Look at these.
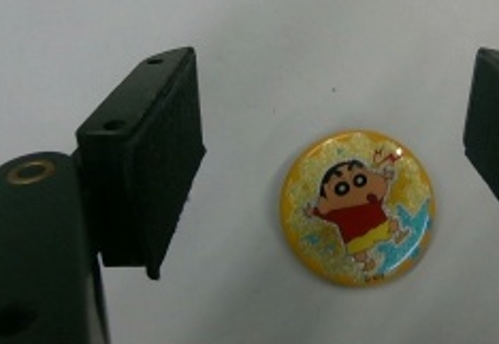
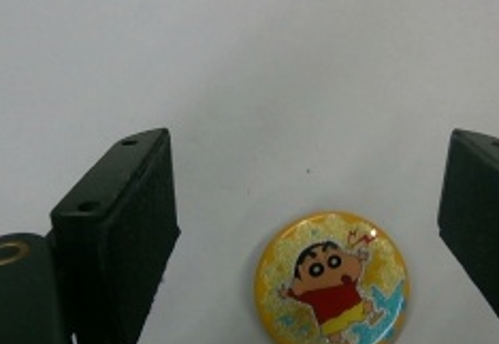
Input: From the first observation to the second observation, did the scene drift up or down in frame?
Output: Down.
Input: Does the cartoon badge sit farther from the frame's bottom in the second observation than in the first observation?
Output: No.
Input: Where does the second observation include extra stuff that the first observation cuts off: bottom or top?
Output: Top.
